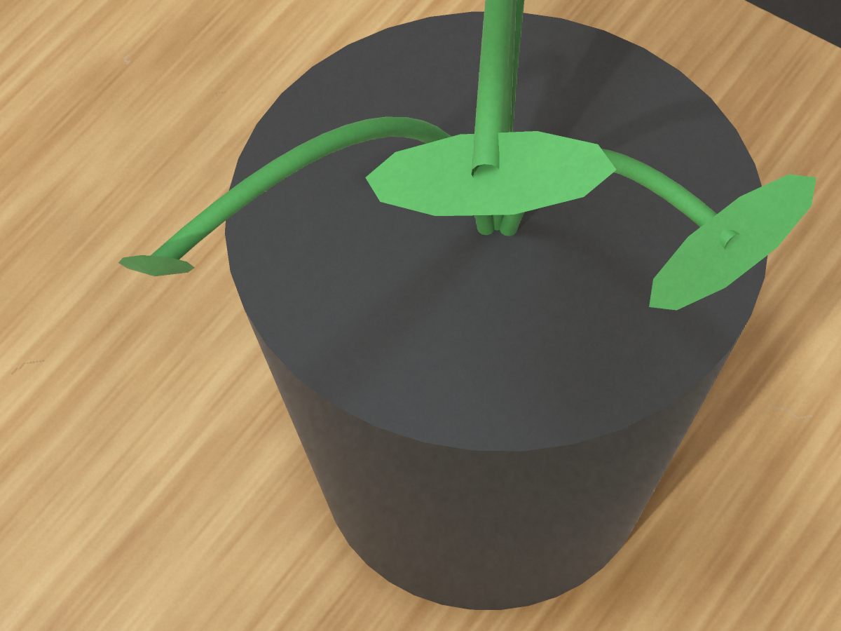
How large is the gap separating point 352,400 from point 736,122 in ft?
0.735

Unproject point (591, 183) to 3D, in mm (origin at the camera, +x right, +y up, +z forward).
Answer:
(22, 17, 300)

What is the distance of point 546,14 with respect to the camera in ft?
2.313

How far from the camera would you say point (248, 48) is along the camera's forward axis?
2.288ft

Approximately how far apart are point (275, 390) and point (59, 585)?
3.12 inches

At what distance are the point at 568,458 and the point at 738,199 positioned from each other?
0.085m

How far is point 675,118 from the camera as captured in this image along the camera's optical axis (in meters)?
0.543

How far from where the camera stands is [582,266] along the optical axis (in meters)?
0.519

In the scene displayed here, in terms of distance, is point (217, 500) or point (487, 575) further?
point (217, 500)

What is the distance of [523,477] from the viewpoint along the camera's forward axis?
0.507m

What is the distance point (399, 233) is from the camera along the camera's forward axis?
524 mm

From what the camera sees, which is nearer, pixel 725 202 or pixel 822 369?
pixel 725 202

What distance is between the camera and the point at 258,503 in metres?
0.611

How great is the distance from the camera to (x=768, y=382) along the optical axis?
2.074ft

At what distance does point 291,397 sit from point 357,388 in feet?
0.093

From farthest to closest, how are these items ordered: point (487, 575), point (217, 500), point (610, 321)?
1. point (217, 500)
2. point (487, 575)
3. point (610, 321)

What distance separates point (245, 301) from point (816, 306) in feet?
0.650

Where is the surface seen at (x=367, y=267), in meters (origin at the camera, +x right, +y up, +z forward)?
(-0.012, 0.011, 0.519)

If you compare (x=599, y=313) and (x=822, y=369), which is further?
(x=822, y=369)

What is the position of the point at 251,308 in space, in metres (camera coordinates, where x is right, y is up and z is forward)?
(-0.037, 0.002, 0.513)

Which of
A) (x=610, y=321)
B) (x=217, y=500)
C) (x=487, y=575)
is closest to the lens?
(x=610, y=321)

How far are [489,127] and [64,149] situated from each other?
381 millimetres

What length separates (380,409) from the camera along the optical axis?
1.635 feet
